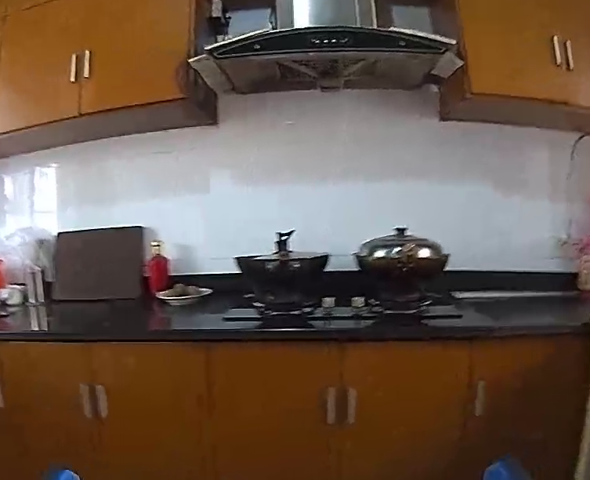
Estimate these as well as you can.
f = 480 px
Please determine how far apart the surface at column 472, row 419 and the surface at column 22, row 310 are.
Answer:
1.7m
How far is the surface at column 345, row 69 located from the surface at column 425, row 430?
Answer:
1.2m
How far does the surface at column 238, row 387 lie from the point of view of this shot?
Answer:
1.3m
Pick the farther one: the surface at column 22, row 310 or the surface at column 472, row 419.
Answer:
The surface at column 22, row 310
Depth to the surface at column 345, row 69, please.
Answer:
1.6m
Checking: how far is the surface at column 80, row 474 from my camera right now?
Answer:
1.4m
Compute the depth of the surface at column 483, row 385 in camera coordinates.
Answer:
1.3m
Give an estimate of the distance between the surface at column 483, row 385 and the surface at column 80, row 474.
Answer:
1.3m
